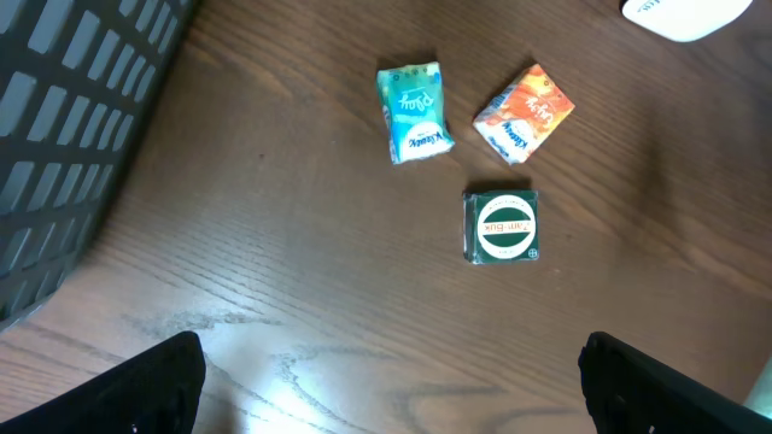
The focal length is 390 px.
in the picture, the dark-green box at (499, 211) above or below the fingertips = Above.
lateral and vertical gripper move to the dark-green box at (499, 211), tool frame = Right: 9.6 centimetres / down: 7.3 centimetres.
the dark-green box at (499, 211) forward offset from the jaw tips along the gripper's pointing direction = 23.8 centimetres.
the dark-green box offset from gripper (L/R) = Right: 9.6 centimetres.
